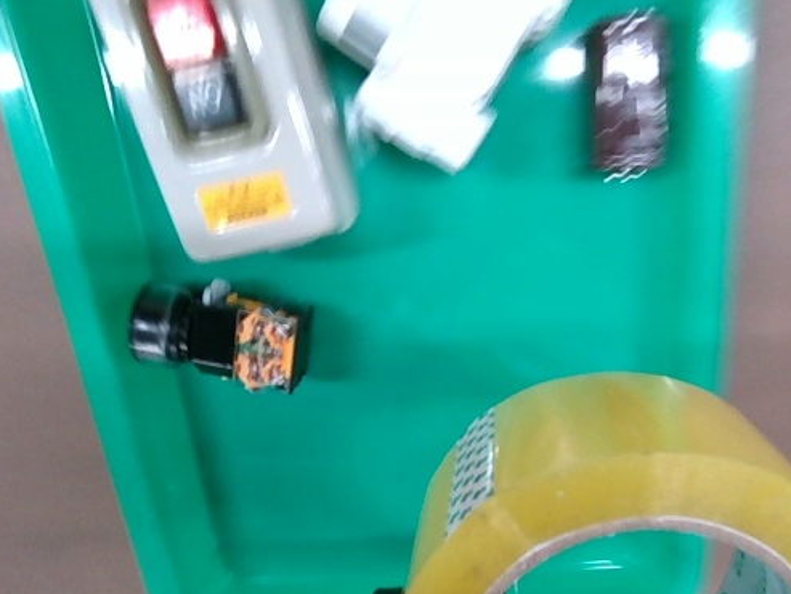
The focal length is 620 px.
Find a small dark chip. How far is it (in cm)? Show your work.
Position in the image: (626, 92)
Edge pixels: (591, 95), (667, 94)
Span in the image = sqrt((667 - 591)**2 + (95 - 94)**2) = 76 px
Physical span ~ 2.7 cm
Depth = focal length * physical span / span in the image = 620 * 2.7 / 76 = 22.0 cm
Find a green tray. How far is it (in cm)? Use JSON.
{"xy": [443, 334], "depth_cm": 27.6}
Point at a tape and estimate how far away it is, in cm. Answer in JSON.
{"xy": [642, 559], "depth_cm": 30.8}
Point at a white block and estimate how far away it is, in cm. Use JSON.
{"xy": [434, 69], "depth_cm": 20.8}
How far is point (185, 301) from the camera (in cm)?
24.6
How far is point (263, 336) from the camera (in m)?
0.249
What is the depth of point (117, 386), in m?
0.255
